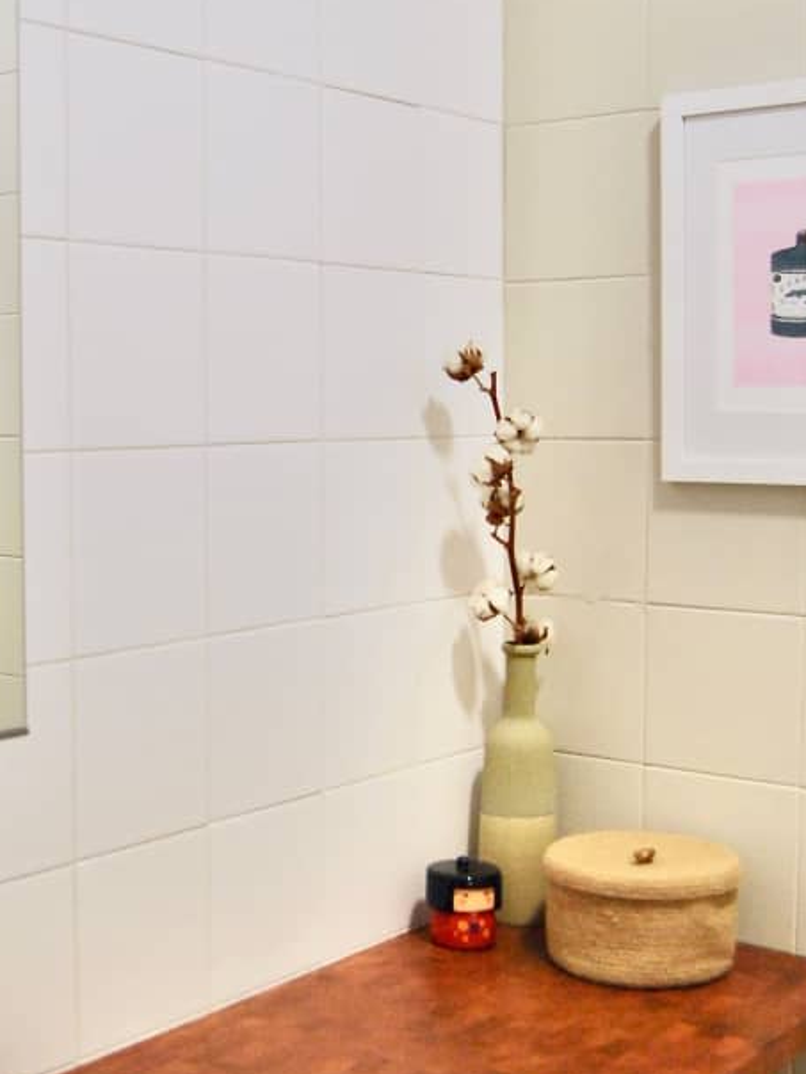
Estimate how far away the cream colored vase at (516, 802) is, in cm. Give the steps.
Edge pixels: (518, 645), (516, 927)
Actual size ≈ 32.6 cm
Apparent size = √((518 − 516)² + (927 − 645)²) = 282 px
Focal length ≈ 1830 px
Distance from the camera = focal length × actual size / apparent size = 1830 × 32.6 / 282 = 211.6 cm
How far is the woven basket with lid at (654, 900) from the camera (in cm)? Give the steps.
Edge pixels: (543, 910), (738, 910)
Actual size ≈ 20.2 cm
Apparent size = 738 − 543 = 195 px
Distance from the camera = focal length × actual size / apparent size = 1830 × 20.2 / 195 = 189.6 cm
